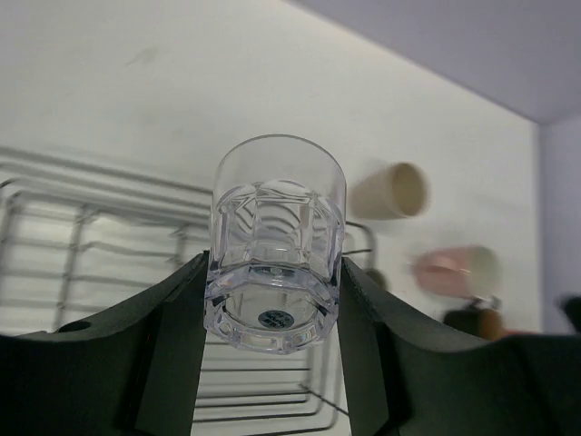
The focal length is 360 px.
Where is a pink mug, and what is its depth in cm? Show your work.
Position in the image: (457, 272)
Endpoints: (456, 247), (456, 296)
Apparent span = 296 - 247 = 49 px
True span ≈ 7.5 cm
Distance from the camera = focal length × true span / apparent span = 360 × 7.5 / 49 = 55.1 cm
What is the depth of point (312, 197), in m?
0.129
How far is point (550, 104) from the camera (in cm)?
77.1
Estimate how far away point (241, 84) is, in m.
0.503
